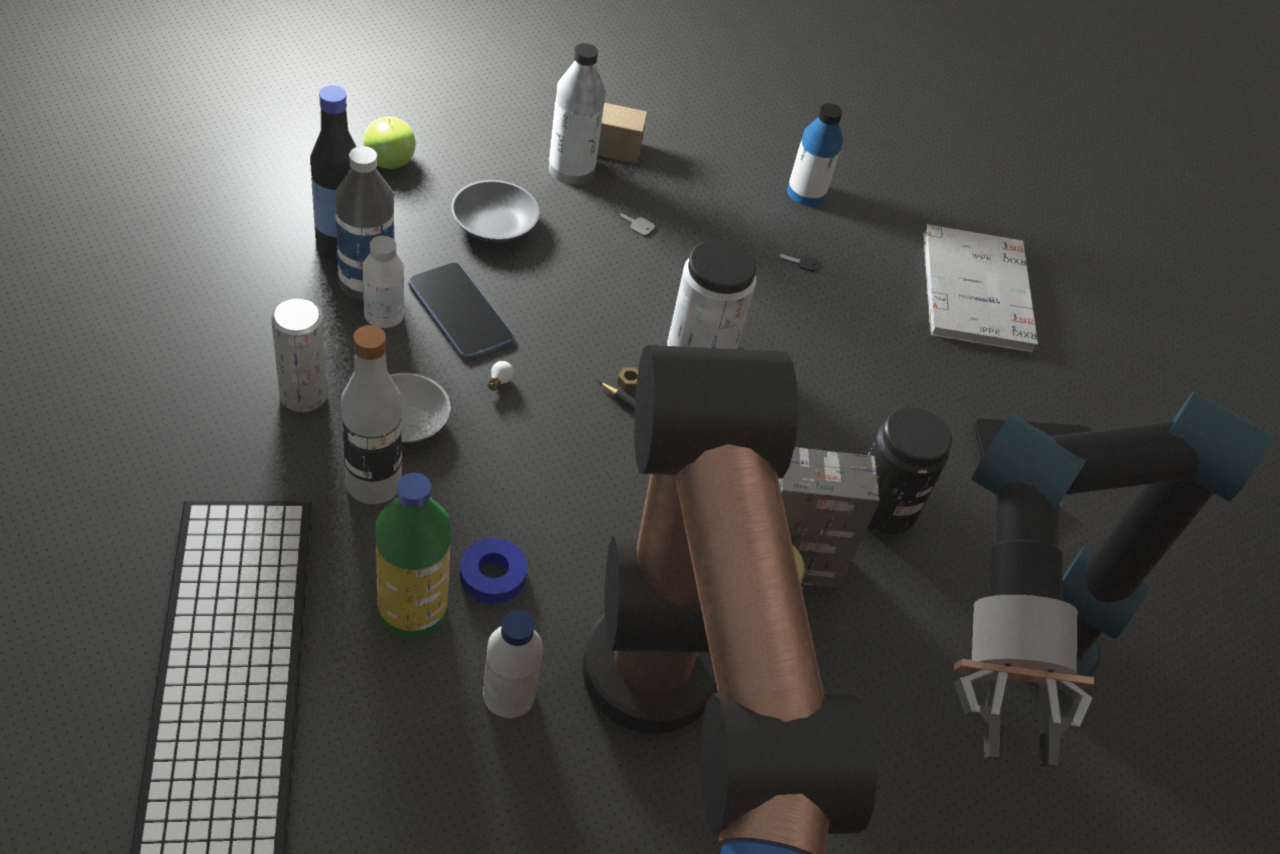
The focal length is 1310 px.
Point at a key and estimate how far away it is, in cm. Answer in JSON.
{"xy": [639, 225], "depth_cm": 175.5}
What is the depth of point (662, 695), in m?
1.277
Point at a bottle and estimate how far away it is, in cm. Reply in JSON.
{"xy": [329, 166], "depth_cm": 153.0}
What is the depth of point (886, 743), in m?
1.317
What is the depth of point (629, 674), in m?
1.273
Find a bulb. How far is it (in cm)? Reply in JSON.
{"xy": [500, 374], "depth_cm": 153.0}
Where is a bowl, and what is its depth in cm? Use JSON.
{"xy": [495, 210], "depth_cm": 173.4}
